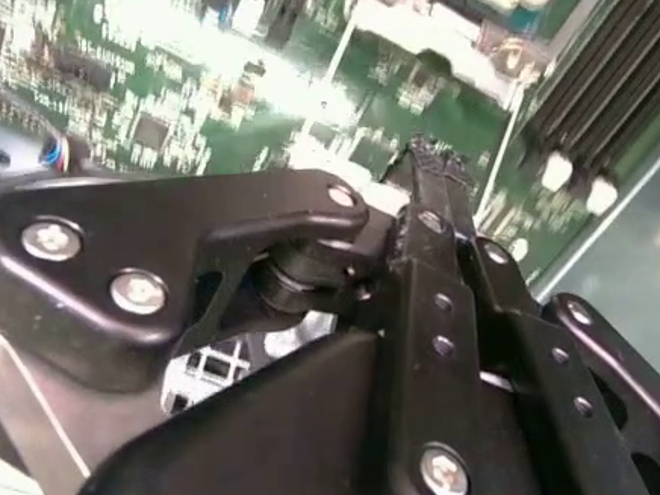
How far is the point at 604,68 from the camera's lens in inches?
7.61

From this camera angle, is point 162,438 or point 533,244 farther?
point 533,244

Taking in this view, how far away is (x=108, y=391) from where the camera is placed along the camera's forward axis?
2.78 inches

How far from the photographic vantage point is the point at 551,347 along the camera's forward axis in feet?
0.310

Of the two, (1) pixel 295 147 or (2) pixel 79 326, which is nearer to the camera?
(2) pixel 79 326

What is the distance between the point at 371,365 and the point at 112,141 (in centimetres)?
17.1

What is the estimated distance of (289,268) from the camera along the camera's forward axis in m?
0.109

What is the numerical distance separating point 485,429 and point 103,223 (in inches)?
2.14

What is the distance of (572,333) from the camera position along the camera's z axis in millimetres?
109

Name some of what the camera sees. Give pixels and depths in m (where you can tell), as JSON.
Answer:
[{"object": "thin wire lever", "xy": [350, 31]}, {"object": "metal cpu cover", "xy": [442, 28], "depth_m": 0.185}]

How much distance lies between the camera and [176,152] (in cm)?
22.3

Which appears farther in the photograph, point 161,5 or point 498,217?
point 498,217

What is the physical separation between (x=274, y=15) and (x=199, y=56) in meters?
0.035

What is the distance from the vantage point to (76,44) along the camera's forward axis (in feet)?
0.662

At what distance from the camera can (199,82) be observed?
8.14 inches

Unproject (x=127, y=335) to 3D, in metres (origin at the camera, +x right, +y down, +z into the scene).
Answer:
(-0.022, 0.009, 0.067)

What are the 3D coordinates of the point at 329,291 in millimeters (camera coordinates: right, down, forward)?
(0, 8, 113)

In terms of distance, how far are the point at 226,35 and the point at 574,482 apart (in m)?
0.172
